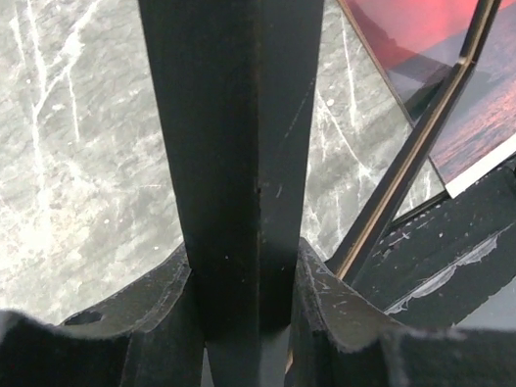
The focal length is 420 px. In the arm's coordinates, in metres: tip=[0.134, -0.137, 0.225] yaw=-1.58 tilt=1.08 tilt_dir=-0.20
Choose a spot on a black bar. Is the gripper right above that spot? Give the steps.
Black bar: at (231, 6)
Spot straight below the gripper: (175, 252)
Offset right in the image ≈ -0.031 m (measured parallel to the ground, though from here the point appears right of the landing spot)
Offset up in the image ≈ 0.031 m
Image right, in the arm's axes = (cos(yaw), sin(yaw)) = (cos(-1.58), sin(-1.58)) = (-0.009, -1.000)
Image up, in the arm's axes = (-sin(yaw), cos(yaw)) = (1.000, -0.009)
Move = offset right × image right + offset up × image up = -0.031 × (-0.009, -1.000) + 0.031 × (1.000, -0.009) = (0.031, 0.031) m
Goal = tip + move = (0.134, -0.137) + (0.031, 0.031) = (0.165, -0.106) m
Distance to move = √(0.031² + 0.031²) = 0.044 m
Lined up (within 0.02 m)? 0.044 ≥ 0.02, so no
